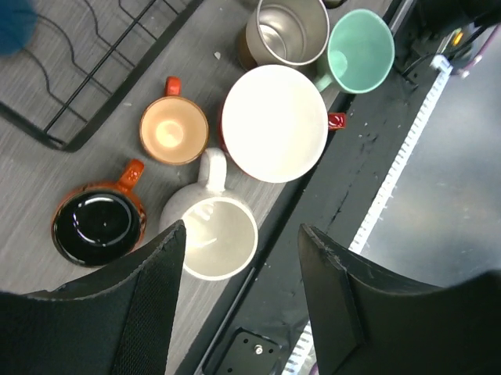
From the camera's view, is it false that the teal mug at pixel (355, 62) is to the right of the gripper?
no
If a cloth is pulled across the picture starting from the right edge, which gets covered first: the teal mug at pixel (355, 62) or the white mug at pixel (220, 222)?
the teal mug
If the photo is cropped starting at the lower edge, would the white mug at pixel (220, 222) be removed before the teal mug at pixel (355, 62)?
yes
If a banner gradually covered the image from the bottom up, which of the teal mug at pixel (355, 62) or the white mug at pixel (220, 222) would be hidden first?
the white mug
